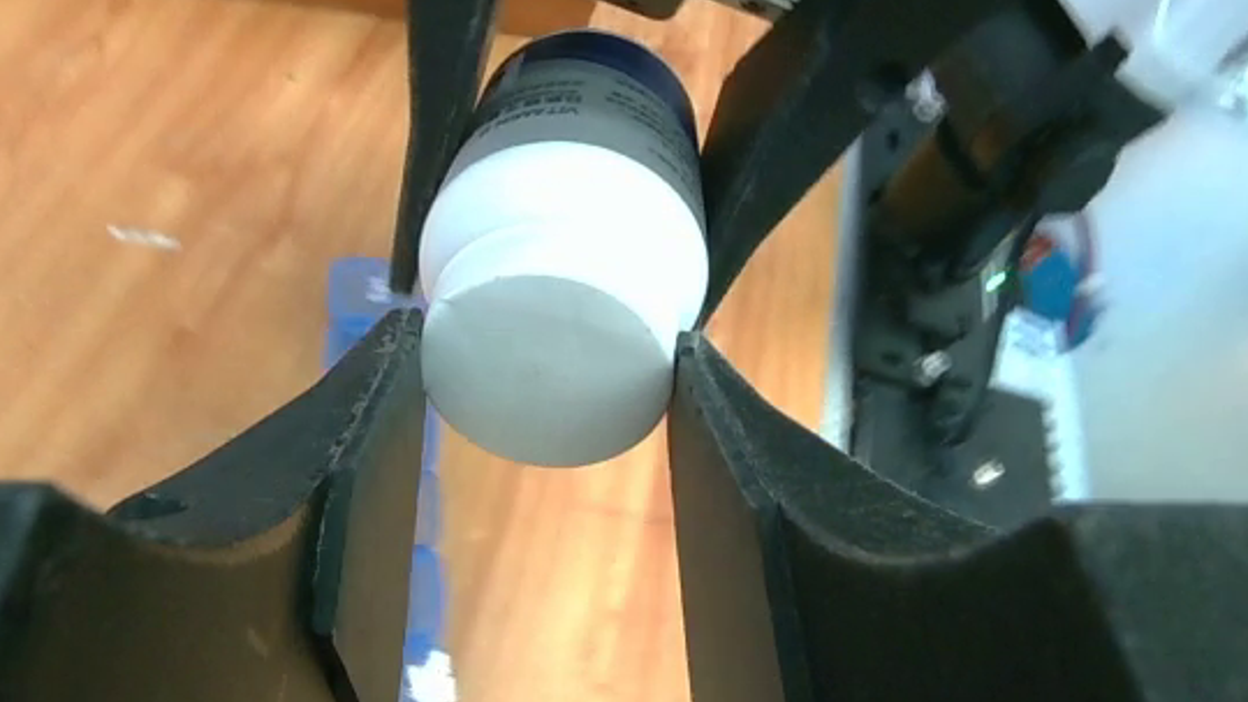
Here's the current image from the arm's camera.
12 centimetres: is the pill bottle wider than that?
nope

